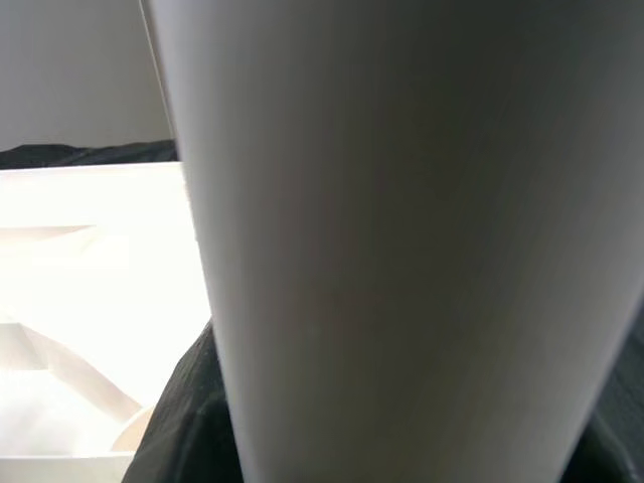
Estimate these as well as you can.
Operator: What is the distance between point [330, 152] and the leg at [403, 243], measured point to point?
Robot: Just about 1.4 centimeters.
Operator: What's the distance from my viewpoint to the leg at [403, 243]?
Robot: Around 4.8 centimeters.
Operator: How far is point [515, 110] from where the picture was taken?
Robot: Its depth is about 4.2 centimeters.
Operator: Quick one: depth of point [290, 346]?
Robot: Around 5.8 centimeters.
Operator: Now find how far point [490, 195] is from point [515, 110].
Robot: It comes to 0.9 centimeters.
